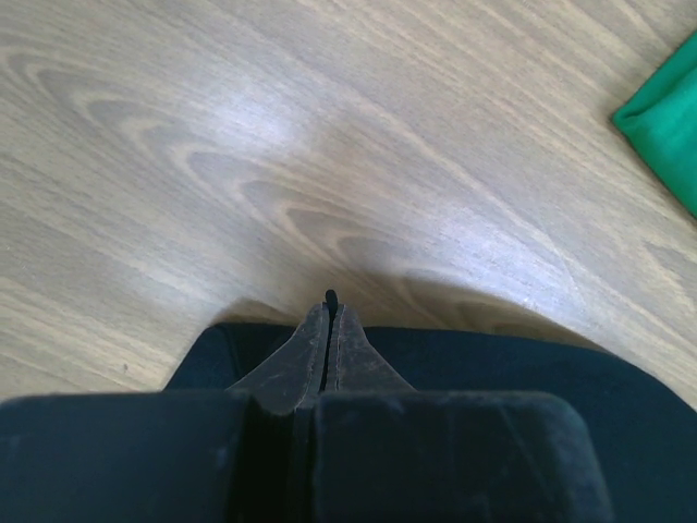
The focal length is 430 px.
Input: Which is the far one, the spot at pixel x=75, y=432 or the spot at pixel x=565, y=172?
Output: The spot at pixel x=565, y=172
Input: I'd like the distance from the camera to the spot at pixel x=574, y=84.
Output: 197 millimeters
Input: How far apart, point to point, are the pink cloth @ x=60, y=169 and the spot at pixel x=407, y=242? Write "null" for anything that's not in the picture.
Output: null
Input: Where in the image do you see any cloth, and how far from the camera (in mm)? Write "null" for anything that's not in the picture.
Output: x=523, y=365, 212 millimeters
